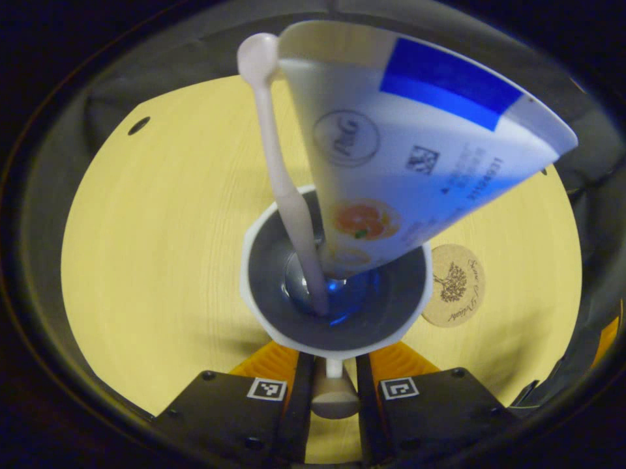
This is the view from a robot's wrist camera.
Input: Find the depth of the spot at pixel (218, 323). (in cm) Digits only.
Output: 15.4
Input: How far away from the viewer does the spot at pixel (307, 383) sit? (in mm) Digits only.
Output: 71
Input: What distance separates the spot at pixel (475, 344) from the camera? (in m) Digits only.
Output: 0.149
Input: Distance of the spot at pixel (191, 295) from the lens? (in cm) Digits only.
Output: 16.0
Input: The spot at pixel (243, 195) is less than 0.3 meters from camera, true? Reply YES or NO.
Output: YES
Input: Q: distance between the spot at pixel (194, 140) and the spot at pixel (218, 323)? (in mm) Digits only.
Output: 242
